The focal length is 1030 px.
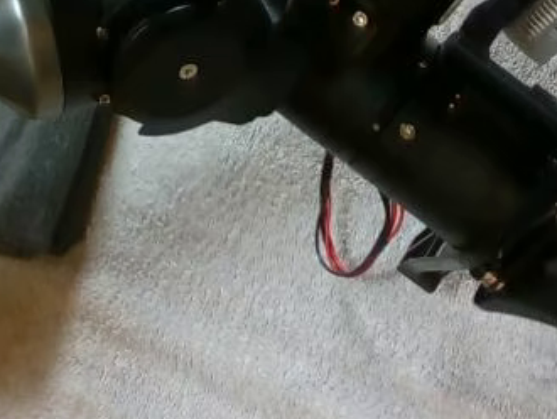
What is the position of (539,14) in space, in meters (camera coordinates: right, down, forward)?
(0.097, -0.072, 0.380)

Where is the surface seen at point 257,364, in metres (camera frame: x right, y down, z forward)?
(-0.010, 0.076, 0.508)

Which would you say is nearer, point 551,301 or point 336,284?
point 551,301

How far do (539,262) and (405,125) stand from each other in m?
0.07

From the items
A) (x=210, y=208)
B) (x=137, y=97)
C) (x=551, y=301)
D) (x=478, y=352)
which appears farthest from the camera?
(x=210, y=208)

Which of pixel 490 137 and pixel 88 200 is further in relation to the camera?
pixel 88 200

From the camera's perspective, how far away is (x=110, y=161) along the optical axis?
599 mm

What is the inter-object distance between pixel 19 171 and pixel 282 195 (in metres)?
0.15

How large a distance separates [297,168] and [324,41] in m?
0.20

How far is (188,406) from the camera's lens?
519 mm

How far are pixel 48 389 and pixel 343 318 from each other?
0.582 feet

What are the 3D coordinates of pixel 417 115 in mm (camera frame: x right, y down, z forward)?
(49, -33, 358)

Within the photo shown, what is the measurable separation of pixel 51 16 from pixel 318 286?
9.58 inches

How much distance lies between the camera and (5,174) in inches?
22.31

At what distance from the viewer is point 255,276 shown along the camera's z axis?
0.53 meters

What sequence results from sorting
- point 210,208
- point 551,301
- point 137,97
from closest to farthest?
point 137,97 → point 551,301 → point 210,208

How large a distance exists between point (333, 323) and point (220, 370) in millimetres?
65

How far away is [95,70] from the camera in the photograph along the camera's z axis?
315mm

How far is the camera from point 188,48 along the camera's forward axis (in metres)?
0.31

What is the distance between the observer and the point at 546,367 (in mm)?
442

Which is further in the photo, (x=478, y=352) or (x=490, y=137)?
(x=478, y=352)

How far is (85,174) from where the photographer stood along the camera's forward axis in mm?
588

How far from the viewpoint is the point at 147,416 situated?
0.53 m
